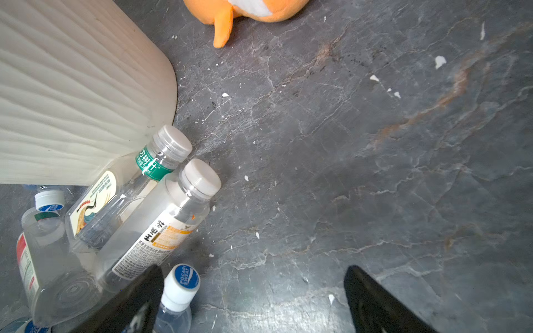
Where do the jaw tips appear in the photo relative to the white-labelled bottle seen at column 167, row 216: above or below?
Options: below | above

below

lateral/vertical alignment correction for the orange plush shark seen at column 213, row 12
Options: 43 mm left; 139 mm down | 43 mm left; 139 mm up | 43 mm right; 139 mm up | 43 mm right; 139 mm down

43 mm left; 139 mm up

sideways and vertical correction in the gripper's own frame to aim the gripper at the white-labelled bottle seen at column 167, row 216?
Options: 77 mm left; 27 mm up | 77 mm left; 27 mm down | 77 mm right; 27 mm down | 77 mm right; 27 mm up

77 mm left; 27 mm down

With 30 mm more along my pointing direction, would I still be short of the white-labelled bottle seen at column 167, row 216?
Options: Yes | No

Yes

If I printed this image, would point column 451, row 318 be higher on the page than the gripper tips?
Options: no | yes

no

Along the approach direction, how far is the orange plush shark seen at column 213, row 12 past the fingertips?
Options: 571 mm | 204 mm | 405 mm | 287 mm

204 mm

